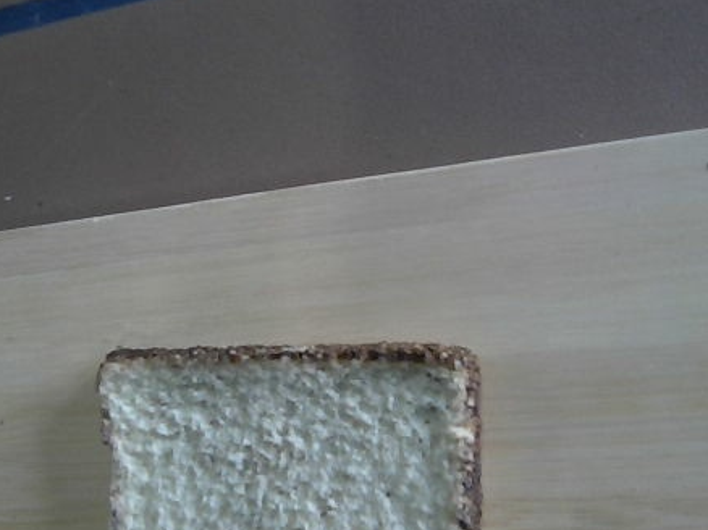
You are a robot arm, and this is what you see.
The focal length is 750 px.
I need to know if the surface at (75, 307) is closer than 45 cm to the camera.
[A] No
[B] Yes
[B]
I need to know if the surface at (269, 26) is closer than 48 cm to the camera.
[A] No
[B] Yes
[B]
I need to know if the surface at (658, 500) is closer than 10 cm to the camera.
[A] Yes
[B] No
[B]
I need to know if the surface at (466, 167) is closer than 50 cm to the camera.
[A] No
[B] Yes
[B]
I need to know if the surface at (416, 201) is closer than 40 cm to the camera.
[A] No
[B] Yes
[B]
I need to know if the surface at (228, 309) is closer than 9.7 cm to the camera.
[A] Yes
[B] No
[B]
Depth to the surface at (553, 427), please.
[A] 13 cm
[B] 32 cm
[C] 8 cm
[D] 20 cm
[D]
